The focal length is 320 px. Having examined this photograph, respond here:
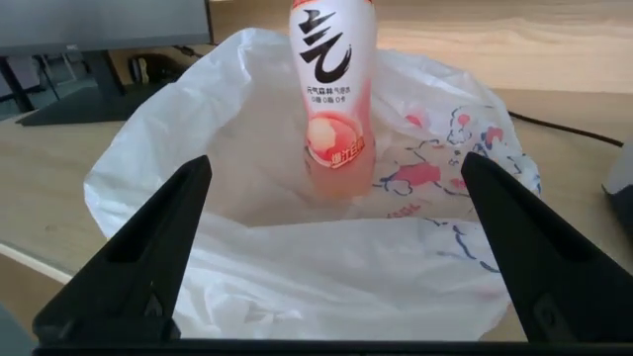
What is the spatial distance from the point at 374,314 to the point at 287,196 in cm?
15.8

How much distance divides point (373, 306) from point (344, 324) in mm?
16

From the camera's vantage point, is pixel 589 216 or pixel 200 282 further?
pixel 589 216

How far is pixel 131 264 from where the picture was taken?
0.071 metres

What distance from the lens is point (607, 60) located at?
0.431 meters

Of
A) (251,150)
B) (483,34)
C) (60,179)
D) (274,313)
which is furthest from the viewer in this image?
(483,34)

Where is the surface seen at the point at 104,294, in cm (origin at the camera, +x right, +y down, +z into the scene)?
(-4.3, 2.3, 6.4)

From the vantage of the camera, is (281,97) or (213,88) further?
(281,97)

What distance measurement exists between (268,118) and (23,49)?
59.8 cm

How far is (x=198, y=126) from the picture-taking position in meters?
0.224

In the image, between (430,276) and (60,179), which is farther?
(60,179)

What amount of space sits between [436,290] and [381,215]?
0.387 ft

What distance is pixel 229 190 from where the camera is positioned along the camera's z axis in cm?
25.6

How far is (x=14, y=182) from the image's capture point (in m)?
0.401

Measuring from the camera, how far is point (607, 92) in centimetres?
45.1

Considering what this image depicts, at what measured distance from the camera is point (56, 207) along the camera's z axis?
1.129 feet

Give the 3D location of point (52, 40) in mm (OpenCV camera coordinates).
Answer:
(-467, -246, 566)

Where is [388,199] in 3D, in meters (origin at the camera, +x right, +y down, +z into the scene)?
(0.067, 0.020, 0.299)

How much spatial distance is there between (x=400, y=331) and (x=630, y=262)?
0.188 metres

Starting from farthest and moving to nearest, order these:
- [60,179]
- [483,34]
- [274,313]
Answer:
[483,34] → [60,179] → [274,313]

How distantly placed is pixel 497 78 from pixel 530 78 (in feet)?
0.147

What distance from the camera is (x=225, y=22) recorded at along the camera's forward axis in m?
0.609

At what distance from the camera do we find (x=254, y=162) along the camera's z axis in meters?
0.285
